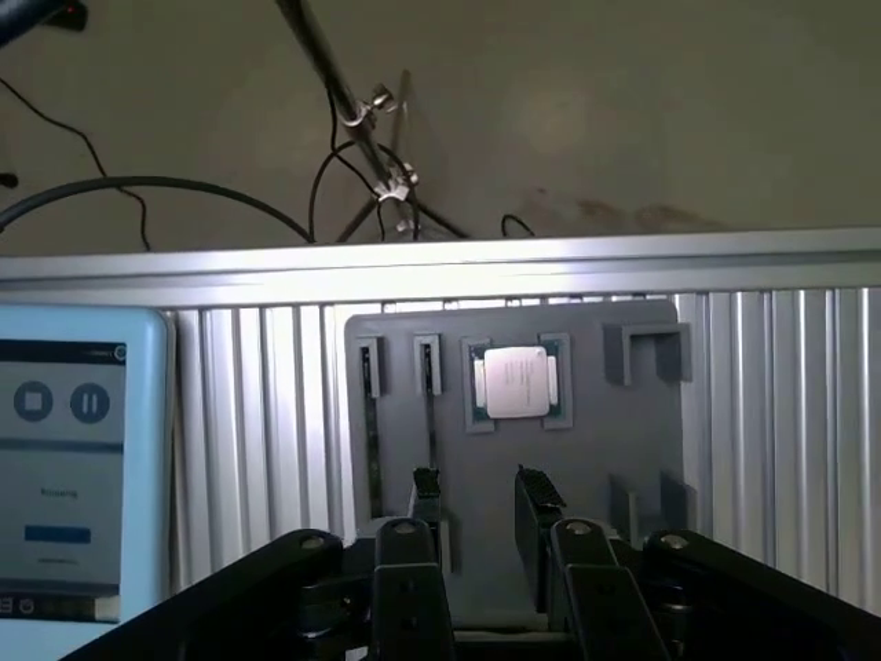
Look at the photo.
Which direction, left or right in the image, do you nudge the blue-edged tablet at pixel <84, 371> to move it nearer the square silver processor at pixel <515, 378>?

right

Suppose the blue-edged tablet at pixel <84, 371> and a cup placed at the exact middle of the image trade positions. Which way does the cup travel, right or left?

left

